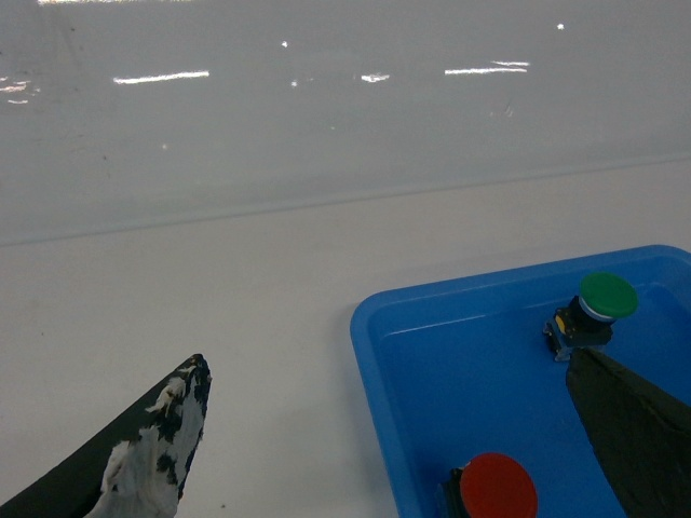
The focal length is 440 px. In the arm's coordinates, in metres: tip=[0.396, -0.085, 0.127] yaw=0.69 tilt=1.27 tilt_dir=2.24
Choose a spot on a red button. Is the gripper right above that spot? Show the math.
Red button: pixel (498, 490)
Going straight down, the gripper lands: below the image
Offset right in the image ~ 0.067 m
Offset up in the image ~ 0.011 m
Image right, in the arm's axes = (cos(yaw), sin(yaw)) = (cos(0.69), sin(0.69)) = (0.771, 0.637)
Image up, in the arm's axes = (-sin(yaw), cos(yaw)) = (-0.637, 0.771)
Move = offset right * image right + offset up * image up = 0.067 * (0.771, 0.637) + 0.011 * (-0.637, 0.771) = (0.045, 0.051) m
Goal = tip + move = (0.396, -0.085) + (0.045, 0.051) = (0.441, -0.034) m
Distance to move = sqrt(0.045**2 + 0.051**2) = 0.068 m
Lined up (within 0.02 m)? 0.068 >= 0.02, so no
